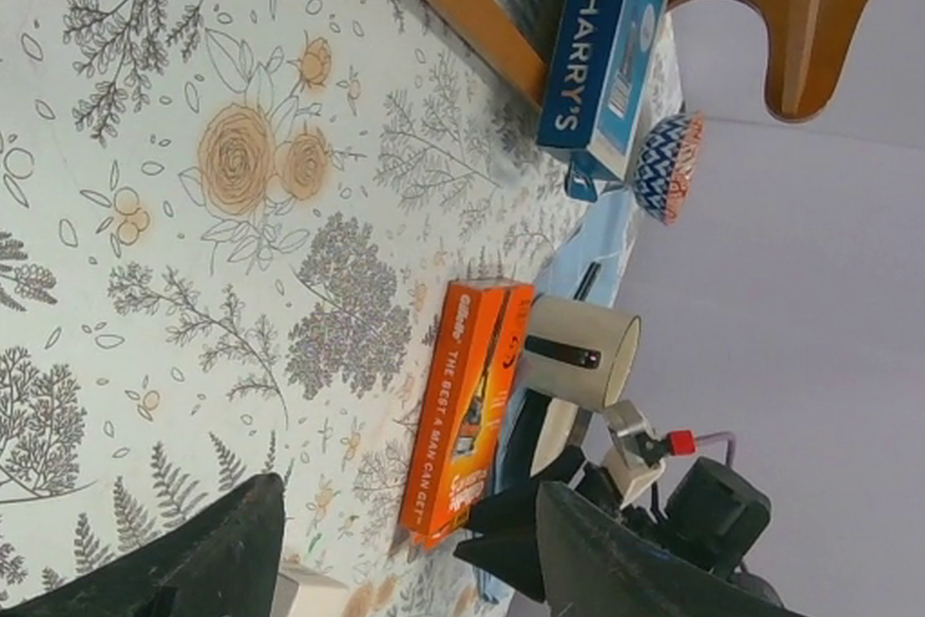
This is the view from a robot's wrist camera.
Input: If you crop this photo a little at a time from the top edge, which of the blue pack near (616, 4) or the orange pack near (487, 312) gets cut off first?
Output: The blue pack.
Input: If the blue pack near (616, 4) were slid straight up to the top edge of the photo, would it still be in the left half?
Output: No.
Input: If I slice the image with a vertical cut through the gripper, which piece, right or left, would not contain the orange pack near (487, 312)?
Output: Left.
